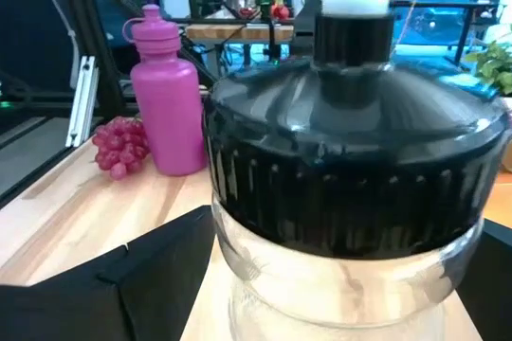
The width of the black lid is 4.0cm.
In real life, the black lid is about 6.0cm long.
For the black lid versus the pink bottle, closer to the camera is the black lid.
